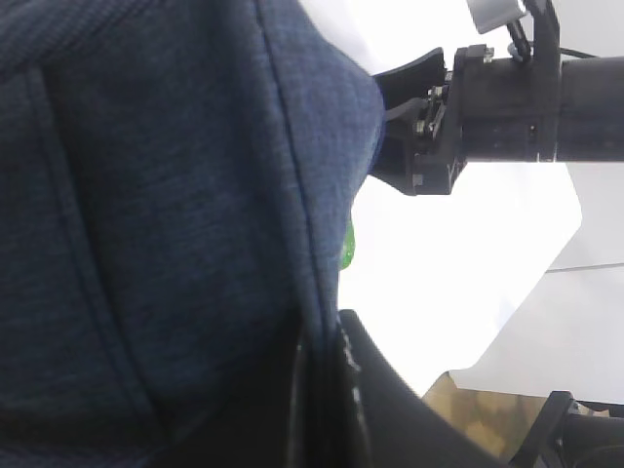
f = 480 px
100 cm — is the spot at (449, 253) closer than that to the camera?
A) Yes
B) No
A
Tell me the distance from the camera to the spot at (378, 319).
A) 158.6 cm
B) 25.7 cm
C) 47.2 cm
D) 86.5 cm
C
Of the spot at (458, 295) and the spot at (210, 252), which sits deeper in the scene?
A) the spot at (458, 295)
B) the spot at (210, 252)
A
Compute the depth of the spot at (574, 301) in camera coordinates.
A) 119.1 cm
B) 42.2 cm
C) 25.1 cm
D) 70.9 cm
A
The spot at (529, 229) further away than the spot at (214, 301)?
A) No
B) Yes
B
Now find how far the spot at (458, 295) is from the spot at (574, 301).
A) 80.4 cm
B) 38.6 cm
A
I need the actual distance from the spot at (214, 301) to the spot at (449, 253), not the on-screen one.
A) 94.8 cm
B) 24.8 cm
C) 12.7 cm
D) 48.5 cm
D
